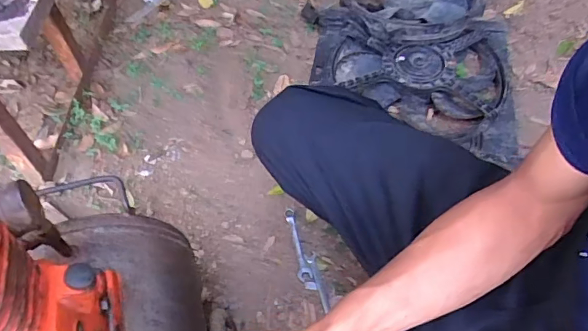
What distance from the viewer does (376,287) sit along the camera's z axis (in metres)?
0.390

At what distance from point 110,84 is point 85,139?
0.579 ft

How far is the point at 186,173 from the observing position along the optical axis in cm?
95.6

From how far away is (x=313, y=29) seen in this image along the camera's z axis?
1171mm

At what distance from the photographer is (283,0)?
1.294 m

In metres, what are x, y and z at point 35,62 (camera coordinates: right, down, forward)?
(-0.650, -0.259, 1.152)

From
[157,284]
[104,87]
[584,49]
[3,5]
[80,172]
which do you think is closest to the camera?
[584,49]

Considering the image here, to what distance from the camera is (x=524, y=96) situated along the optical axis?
1006 millimetres

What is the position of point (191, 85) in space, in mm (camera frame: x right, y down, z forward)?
(-244, -190, 1091)

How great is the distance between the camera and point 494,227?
396 millimetres

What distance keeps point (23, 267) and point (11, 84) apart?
97.0 centimetres

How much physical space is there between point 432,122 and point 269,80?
0.384m

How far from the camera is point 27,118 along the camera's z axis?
40.85 inches

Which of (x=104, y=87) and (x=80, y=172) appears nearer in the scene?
(x=80, y=172)

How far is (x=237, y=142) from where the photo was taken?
998mm

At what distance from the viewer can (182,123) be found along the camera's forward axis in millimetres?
1027

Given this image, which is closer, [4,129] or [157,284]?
[157,284]

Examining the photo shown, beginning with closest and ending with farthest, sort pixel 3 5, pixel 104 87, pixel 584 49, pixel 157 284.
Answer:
1. pixel 584 49
2. pixel 157 284
3. pixel 3 5
4. pixel 104 87

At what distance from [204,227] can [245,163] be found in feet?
0.536

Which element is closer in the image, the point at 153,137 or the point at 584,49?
the point at 584,49

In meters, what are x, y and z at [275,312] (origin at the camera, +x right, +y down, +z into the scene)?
(-0.032, 0.248, 0.776)

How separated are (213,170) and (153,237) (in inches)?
15.40

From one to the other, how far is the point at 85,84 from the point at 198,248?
537mm
